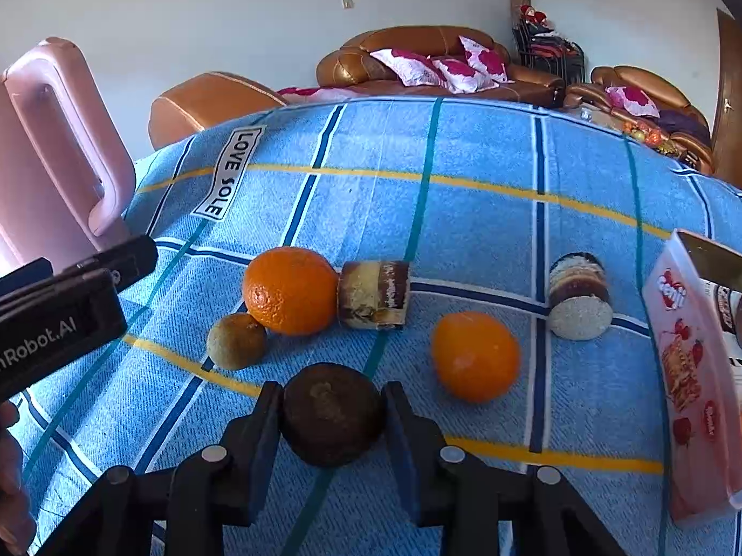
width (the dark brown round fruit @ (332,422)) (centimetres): 4
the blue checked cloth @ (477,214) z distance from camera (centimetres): 18
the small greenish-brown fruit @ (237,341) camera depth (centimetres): 15
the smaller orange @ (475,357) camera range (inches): 4
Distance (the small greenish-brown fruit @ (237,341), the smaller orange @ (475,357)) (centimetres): 10
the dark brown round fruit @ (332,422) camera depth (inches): 4
